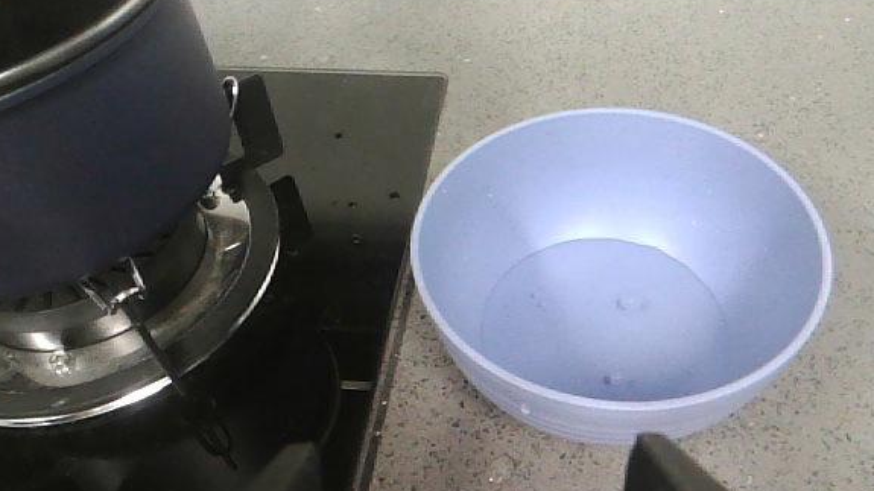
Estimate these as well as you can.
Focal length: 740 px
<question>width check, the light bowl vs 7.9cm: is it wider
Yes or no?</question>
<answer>yes</answer>
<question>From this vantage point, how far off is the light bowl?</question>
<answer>Somewhere near 34.1cm.</answer>
